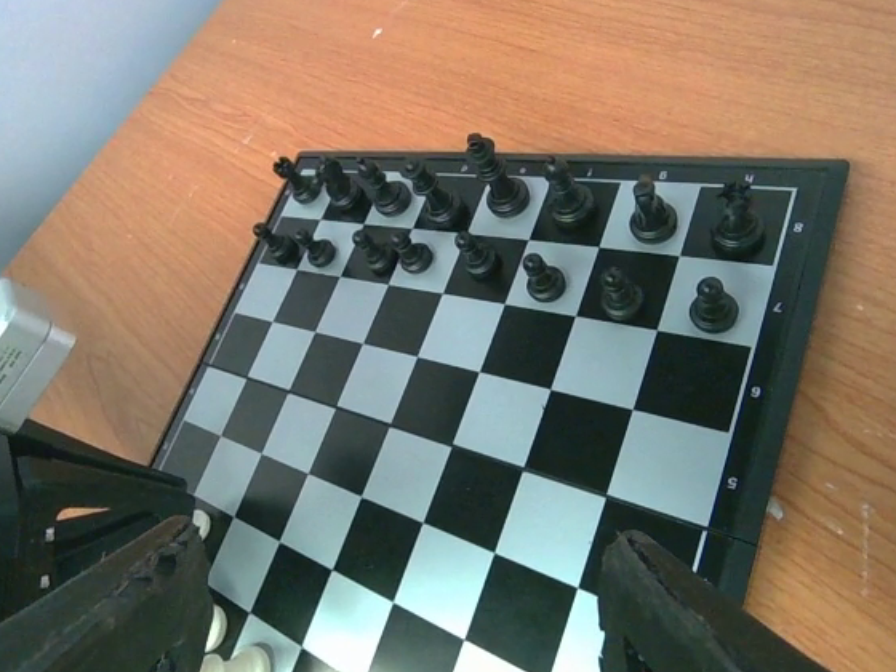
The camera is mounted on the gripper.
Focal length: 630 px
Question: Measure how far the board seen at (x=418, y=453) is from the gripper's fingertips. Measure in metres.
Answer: Around 0.162 meters.

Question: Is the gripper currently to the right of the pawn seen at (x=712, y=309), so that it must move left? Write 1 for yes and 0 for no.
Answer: 0

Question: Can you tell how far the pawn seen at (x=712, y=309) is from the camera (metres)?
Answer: Around 0.215 meters.

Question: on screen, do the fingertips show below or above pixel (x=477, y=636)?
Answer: Above.

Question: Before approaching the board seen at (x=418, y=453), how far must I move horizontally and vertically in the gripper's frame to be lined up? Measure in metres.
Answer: Right 0.004 meters; down 0.088 meters.

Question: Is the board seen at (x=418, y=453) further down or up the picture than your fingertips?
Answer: Up.

